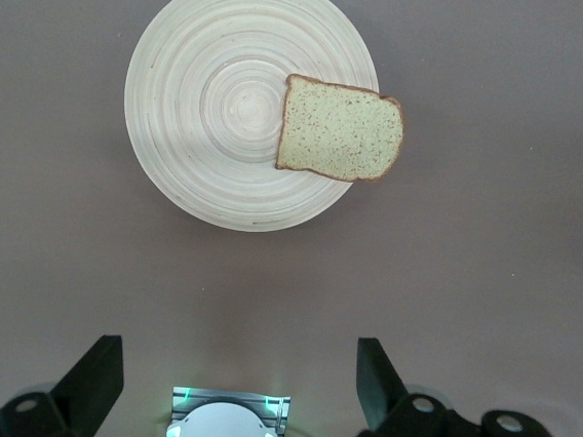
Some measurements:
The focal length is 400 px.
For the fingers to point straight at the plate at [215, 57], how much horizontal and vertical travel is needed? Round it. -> left 5 cm and up 20 cm
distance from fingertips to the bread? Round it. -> approx. 34 cm
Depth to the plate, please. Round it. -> approx. 47 cm
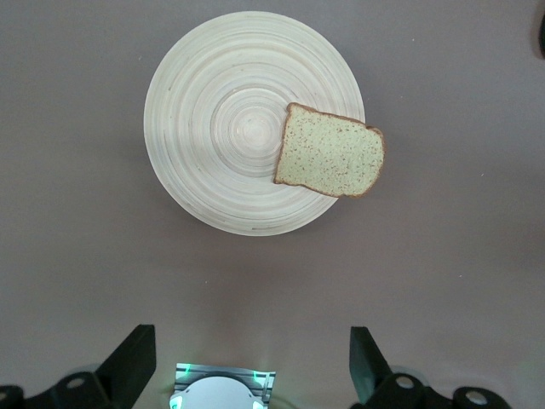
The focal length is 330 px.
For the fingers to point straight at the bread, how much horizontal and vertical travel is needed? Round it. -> right 9 cm and up 11 cm
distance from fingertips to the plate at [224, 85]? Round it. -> approx. 37 cm
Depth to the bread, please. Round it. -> approx. 45 cm
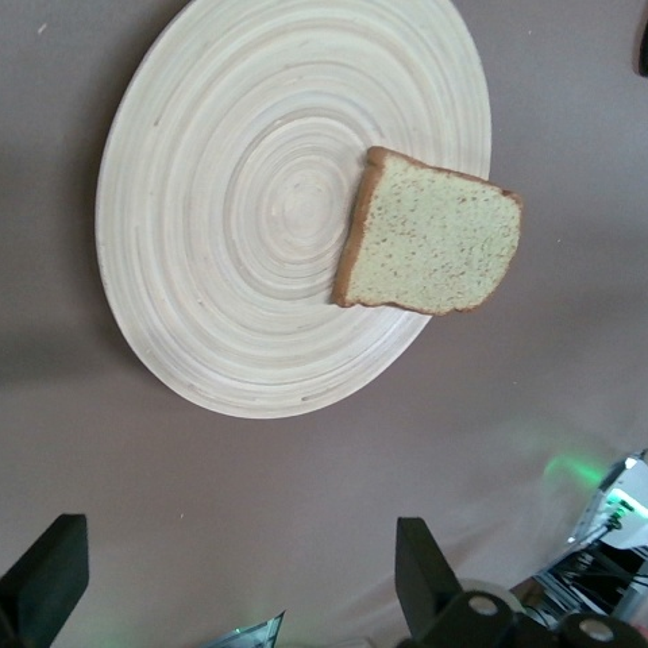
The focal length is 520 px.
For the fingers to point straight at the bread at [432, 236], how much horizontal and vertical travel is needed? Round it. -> right 13 cm and up 11 cm
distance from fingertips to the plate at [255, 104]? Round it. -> approx. 24 cm
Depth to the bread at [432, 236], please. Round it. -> approx. 39 cm
